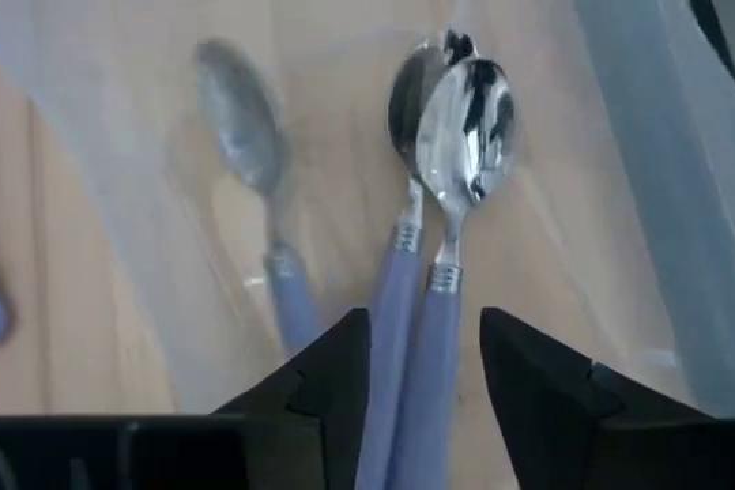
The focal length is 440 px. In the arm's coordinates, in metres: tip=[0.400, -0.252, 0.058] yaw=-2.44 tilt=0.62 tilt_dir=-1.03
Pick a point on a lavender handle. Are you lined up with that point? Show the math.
Lavender handle: at (418, 458)
Spot straight below the gripper: (407, 331)
Offset right in the picture ≈ 0.003 m
Offset up in the picture ≈ -0.039 m
Picture right, in the arm's axes = (cos(yaw), sin(yaw)) = (cos(-2.44), sin(-2.44)) = (-0.764, -0.645)
Picture up, in the arm's axes = (-sin(yaw), cos(yaw)) = (0.645, -0.764)
Move = offset right × picture right + offset up × picture up = 0.003 × (-0.764, -0.645) + (-0.039) × (0.645, -0.764) = (-0.027, 0.028) m
New position = tip + move = (0.400, -0.252) + (-0.027, 0.028) = (0.373, -0.224) m
Length of the move = √((-0.027)² + 0.028²) = 0.039 m
Lined up (within 0.02 m)? 0.039 ≥ 0.02, so no
